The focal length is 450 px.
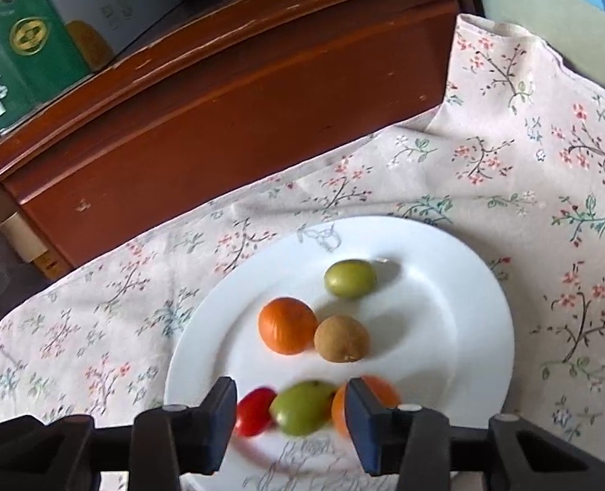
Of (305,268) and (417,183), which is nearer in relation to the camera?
(305,268)

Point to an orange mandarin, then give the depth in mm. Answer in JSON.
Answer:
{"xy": [286, 327], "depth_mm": 246}

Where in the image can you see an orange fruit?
[383, 390]

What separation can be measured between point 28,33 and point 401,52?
0.948 feet

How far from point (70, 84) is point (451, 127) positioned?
0.31m

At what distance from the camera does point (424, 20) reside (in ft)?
1.03

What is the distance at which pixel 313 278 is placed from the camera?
0.964ft

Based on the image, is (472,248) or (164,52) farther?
(164,52)

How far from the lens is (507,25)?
0.27 metres

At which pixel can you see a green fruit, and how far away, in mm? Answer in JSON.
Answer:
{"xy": [301, 407], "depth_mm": 204}

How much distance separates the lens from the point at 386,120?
1.212 ft

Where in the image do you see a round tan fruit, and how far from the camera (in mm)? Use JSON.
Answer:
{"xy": [342, 339], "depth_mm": 225}

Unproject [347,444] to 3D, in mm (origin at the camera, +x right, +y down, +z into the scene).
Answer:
(23, 98, 205)

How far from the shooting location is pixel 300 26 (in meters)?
0.31

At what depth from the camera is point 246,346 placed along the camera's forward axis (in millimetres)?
273

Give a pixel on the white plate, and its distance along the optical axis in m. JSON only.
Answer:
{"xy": [472, 336], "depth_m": 0.215}

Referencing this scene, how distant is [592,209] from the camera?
0.24 meters

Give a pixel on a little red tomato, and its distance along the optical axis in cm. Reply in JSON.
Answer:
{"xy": [254, 410], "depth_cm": 22.0}

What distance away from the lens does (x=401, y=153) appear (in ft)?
1.15

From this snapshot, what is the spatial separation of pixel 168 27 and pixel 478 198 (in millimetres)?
271

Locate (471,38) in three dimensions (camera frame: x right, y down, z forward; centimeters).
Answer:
(11.8, -14.7, 27.5)

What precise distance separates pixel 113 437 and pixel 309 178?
32.2cm

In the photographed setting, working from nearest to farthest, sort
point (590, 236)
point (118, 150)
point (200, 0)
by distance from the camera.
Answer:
point (590, 236), point (118, 150), point (200, 0)
